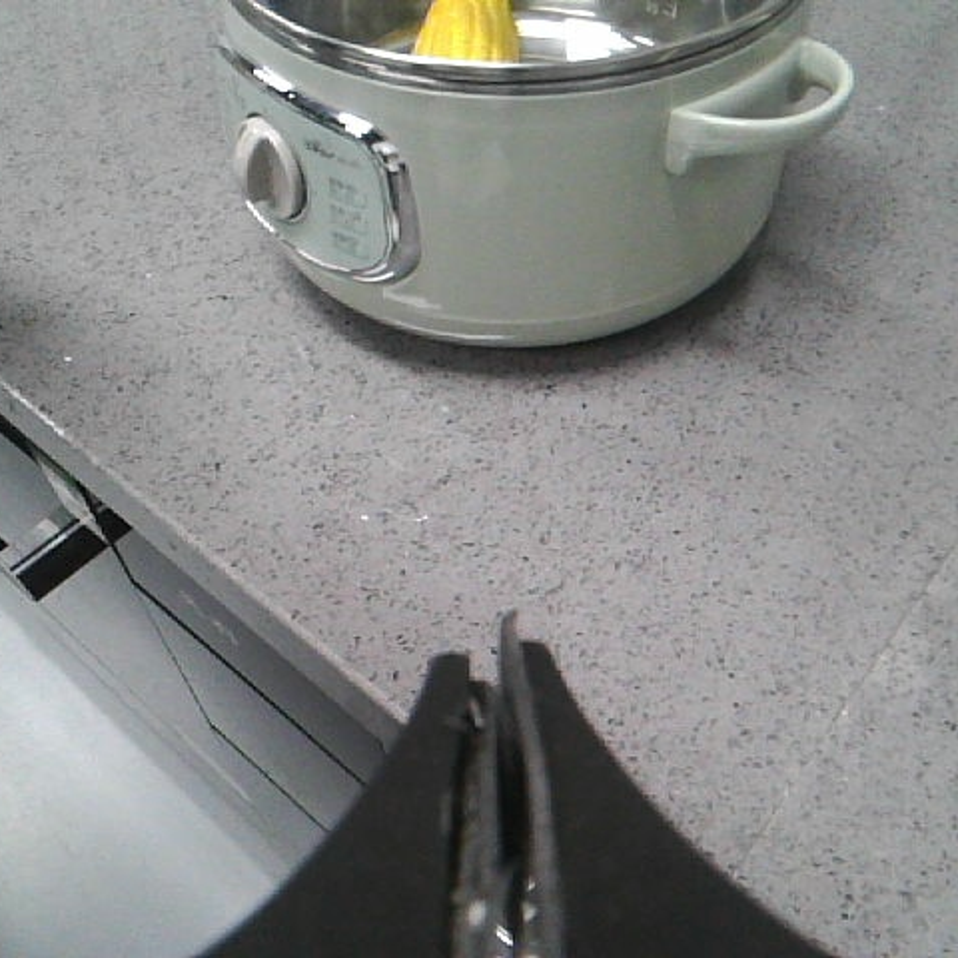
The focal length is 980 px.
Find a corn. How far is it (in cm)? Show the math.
Position in the image: (448, 38)
Opposite edges: (422, 30), (515, 30)
Size in pixels = 515 - 422 = 93 px
True size ≈ 4.2 cm
Distance from the camera = focal length × true size / size in pixels = 980 × 4.2 / 93 = 44.3 cm
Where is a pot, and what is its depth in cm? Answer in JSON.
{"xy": [549, 198], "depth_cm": 34.8}
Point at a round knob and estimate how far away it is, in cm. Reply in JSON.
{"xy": [266, 164], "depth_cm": 37.0}
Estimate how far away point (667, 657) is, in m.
0.338
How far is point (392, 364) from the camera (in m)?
0.429
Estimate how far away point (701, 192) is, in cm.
36.7
